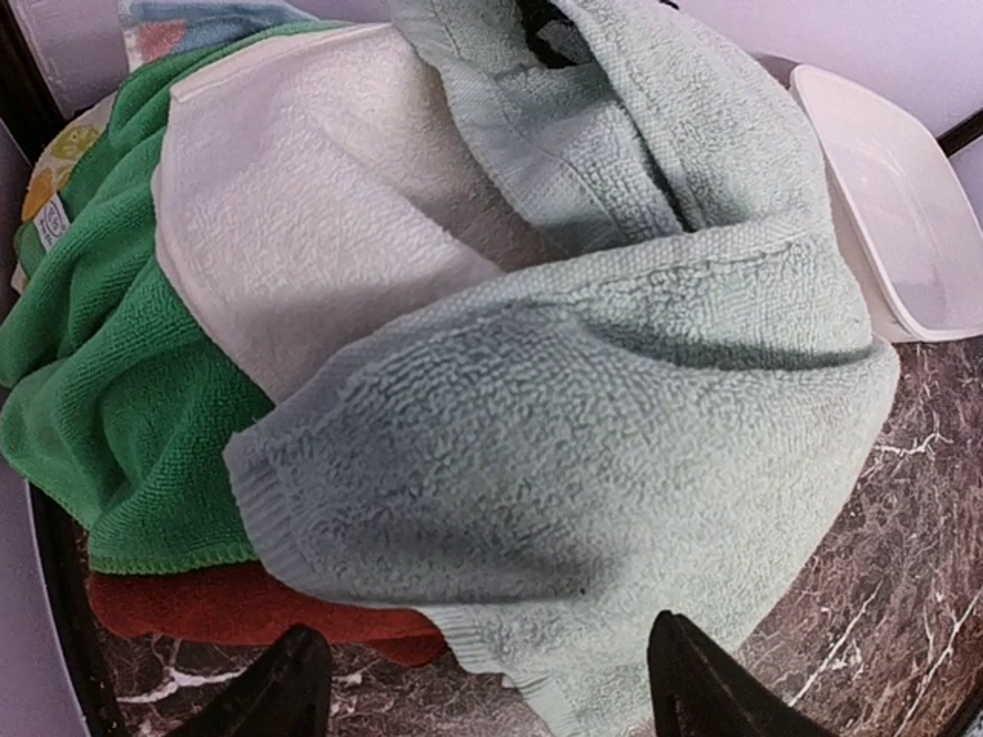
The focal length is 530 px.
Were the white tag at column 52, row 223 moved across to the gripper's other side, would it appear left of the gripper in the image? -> No
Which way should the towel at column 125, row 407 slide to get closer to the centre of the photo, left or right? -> Right
